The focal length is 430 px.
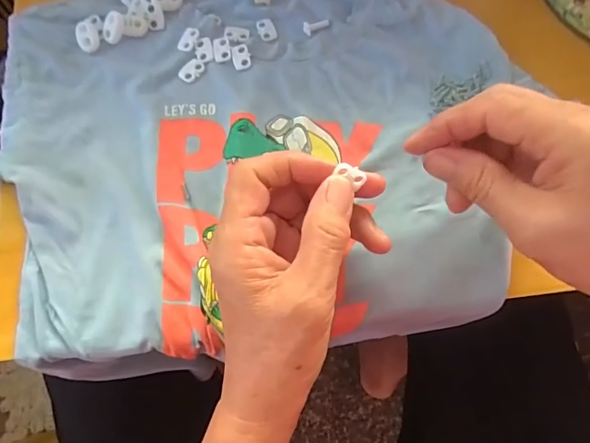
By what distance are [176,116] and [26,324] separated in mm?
160

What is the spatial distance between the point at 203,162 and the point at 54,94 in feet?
0.383

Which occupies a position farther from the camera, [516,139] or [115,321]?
[115,321]

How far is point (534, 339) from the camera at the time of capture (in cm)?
33.5

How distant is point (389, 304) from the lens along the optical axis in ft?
0.882

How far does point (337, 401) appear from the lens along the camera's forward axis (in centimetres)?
74.2

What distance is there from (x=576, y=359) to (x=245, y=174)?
299 mm

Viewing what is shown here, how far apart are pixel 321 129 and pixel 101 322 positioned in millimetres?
187

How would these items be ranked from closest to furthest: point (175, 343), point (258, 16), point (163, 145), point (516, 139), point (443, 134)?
point (516, 139)
point (443, 134)
point (175, 343)
point (163, 145)
point (258, 16)

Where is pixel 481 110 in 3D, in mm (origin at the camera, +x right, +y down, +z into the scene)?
(88, -52, 200)

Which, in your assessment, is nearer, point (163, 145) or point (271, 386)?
point (271, 386)

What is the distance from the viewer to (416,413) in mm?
379

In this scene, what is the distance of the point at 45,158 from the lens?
0.915 feet

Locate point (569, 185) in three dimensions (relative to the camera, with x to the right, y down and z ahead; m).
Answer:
(0.117, -0.015, 0.180)

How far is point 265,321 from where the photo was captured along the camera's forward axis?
0.195 m

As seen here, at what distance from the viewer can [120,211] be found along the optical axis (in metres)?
0.271

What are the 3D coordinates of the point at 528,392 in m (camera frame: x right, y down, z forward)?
(0.182, 0.133, 0.331)

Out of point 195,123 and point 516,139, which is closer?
point 516,139

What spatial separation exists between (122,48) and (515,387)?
0.396 meters

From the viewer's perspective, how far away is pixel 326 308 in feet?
0.636

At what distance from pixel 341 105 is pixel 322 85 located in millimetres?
20

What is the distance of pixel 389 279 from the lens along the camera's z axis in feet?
0.893

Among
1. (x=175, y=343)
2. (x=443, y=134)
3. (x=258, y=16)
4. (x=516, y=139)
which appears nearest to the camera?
(x=516, y=139)
